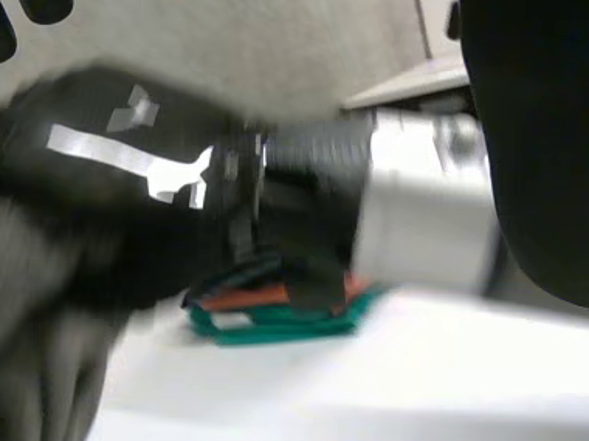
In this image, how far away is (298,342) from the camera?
681mm

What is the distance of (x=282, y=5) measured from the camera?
1575mm

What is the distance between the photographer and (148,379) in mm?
681

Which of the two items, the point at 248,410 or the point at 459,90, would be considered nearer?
the point at 248,410

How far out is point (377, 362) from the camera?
60.1 centimetres

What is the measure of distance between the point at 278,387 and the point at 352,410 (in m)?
0.09

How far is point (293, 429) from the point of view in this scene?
20.72 inches

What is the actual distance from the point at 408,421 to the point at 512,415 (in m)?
0.08

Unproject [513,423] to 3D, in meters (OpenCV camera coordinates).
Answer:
(0.162, 0.151, 0.475)

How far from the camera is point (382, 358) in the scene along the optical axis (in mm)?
608

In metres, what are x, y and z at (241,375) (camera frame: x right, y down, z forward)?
(-0.057, 0.162, 0.641)

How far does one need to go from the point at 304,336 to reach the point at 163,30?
2.336ft

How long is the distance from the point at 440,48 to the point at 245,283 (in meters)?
2.32

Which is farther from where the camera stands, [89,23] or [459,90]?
[459,90]

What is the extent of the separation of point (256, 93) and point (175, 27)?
0.990 ft

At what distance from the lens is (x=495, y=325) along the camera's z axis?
62.0cm

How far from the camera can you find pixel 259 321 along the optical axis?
0.70m

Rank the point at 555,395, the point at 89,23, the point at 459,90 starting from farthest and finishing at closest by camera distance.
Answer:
the point at 459,90, the point at 89,23, the point at 555,395

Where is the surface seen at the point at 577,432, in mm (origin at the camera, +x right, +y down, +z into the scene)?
(196, 148, 450)

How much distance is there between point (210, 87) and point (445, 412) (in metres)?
0.91

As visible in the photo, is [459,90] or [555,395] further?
[459,90]

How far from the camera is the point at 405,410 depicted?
0.52 meters

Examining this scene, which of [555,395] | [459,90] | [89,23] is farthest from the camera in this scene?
[459,90]
